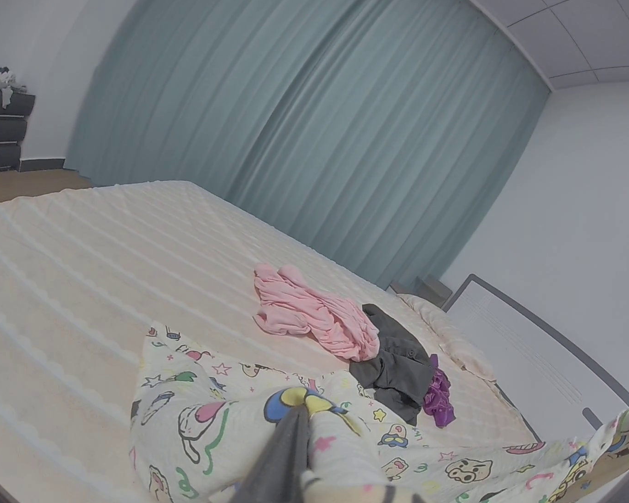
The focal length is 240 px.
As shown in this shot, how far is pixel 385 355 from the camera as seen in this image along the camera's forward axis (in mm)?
531

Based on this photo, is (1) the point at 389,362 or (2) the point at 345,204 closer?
(1) the point at 389,362

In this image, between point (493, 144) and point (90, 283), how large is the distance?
94.79 inches

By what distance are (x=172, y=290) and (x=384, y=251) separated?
63.03 inches

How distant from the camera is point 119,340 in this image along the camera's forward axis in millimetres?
244

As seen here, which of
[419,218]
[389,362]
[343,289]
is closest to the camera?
[389,362]

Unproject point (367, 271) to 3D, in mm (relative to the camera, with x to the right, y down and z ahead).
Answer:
(412, 147, 1822)

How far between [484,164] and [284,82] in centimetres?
160.2

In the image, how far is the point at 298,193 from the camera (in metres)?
1.615

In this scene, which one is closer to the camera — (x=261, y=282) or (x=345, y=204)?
(x=261, y=282)

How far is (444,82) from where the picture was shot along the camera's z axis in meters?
1.450

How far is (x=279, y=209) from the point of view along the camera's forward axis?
5.359 feet

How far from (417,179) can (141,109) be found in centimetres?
206.9

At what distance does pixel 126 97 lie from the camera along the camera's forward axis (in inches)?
52.18

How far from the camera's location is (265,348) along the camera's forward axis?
408 millimetres

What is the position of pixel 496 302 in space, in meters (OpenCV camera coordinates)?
(1.159, 0.287, 1.267)

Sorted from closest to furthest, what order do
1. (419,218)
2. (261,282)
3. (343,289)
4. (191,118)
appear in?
(261,282) < (343,289) < (191,118) < (419,218)

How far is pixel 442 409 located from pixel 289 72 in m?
1.892

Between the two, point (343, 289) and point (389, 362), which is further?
point (343, 289)

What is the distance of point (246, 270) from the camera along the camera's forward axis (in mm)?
654

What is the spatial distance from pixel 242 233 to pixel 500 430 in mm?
1238

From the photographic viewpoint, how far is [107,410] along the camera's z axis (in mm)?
159

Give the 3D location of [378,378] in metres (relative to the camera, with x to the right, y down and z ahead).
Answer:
(0.144, 0.278, 0.468)
